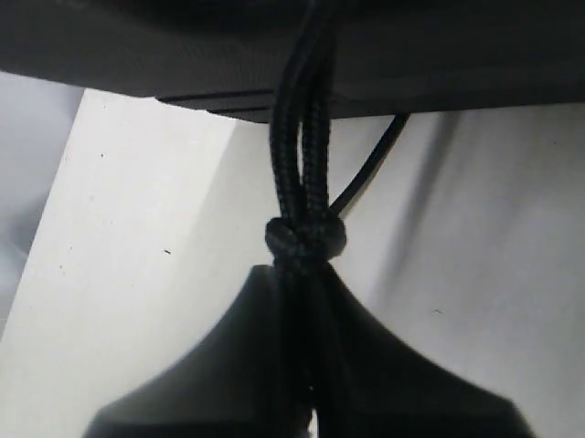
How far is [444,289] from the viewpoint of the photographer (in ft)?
0.758

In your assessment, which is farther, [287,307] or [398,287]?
[398,287]

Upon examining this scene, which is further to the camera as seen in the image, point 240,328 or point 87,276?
point 87,276

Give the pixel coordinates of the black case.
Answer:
(184, 55)

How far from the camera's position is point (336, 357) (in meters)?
0.072

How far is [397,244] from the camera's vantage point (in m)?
0.244

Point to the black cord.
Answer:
(302, 155)

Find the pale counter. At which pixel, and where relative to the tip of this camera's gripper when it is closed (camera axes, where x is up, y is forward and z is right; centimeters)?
(138, 256), offset (-0.9, 19.7, -10.9)

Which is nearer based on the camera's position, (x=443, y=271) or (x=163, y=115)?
(x=443, y=271)

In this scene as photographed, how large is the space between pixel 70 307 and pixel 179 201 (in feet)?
0.395

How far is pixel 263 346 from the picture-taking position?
76 millimetres

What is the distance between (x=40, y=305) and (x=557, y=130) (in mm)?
365

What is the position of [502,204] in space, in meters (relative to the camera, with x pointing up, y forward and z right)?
(-0.003, 0.226, 0.105)

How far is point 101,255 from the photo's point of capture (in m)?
0.331

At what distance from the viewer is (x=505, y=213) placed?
225mm

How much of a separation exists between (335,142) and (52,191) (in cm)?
23.6

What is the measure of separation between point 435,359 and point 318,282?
0.157 meters

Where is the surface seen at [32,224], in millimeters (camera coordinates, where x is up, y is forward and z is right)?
(-21, 366, -208)

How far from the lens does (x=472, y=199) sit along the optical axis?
0.232m

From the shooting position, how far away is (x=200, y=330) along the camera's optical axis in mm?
288
